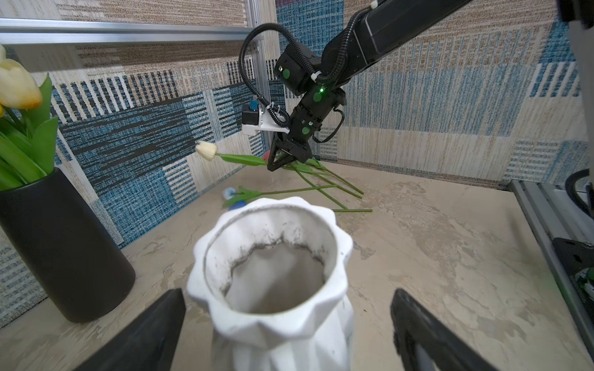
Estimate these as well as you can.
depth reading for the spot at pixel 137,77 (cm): 45
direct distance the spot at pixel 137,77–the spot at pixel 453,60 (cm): 72
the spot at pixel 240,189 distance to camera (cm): 61
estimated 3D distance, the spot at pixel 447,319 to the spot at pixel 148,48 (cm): 71
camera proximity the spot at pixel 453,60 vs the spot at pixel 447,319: spot at pixel 447,319
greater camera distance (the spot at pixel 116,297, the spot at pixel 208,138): spot at pixel 208,138
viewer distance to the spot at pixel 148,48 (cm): 45
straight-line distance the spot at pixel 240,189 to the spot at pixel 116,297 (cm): 34
